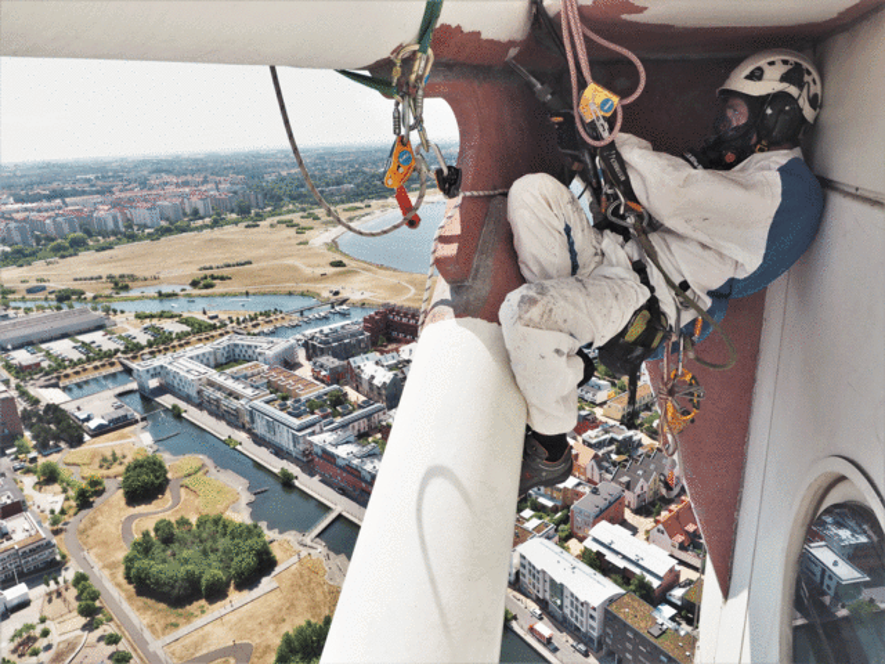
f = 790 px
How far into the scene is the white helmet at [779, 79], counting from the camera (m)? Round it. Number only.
2.2
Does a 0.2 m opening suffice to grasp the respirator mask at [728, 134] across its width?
Yes
